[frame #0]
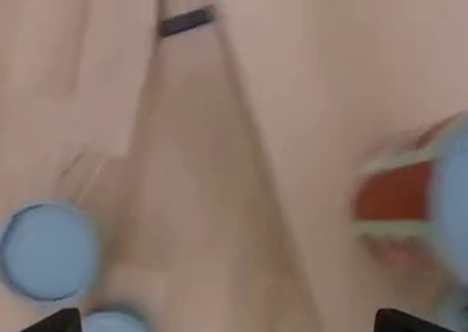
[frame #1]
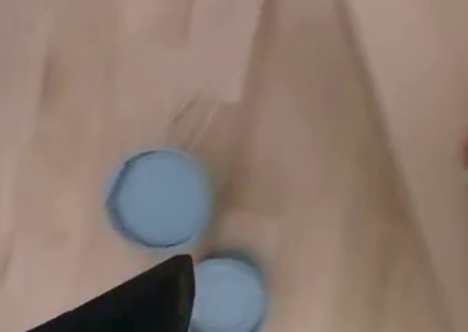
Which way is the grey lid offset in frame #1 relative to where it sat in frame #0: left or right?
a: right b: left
a
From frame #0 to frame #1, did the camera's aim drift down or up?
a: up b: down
b
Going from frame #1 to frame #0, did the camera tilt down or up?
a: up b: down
a
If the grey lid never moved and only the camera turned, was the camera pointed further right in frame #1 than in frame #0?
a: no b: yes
a
